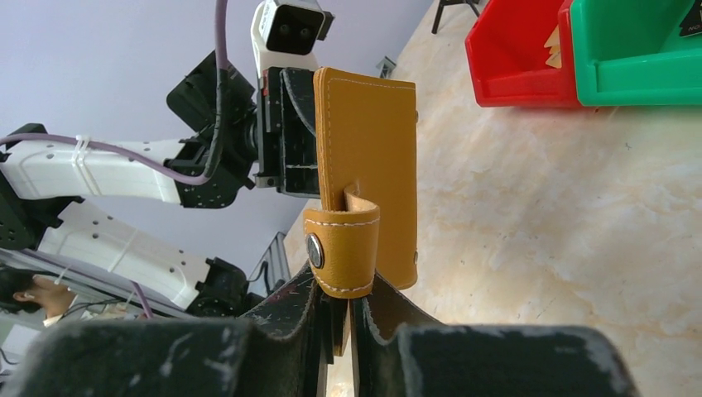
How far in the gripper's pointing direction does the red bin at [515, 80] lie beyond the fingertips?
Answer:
199mm
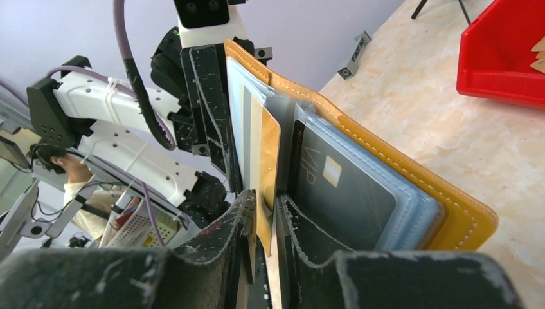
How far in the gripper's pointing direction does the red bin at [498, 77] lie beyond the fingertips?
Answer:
159mm
